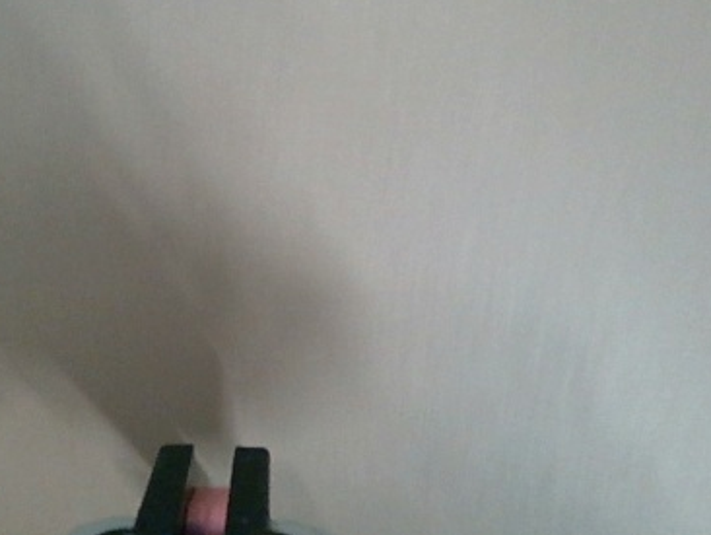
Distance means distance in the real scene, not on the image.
The distance separating pixel [292, 372] and pixel [447, 216] is roughly 5.0 cm.
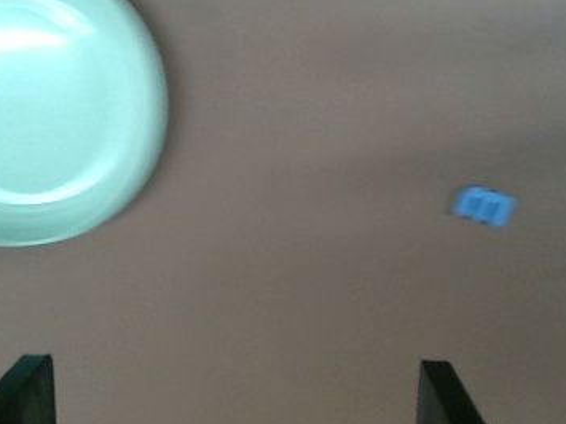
The distance separating pixel [134, 208] and pixel [216, 376] is roughly 14.9 cm.
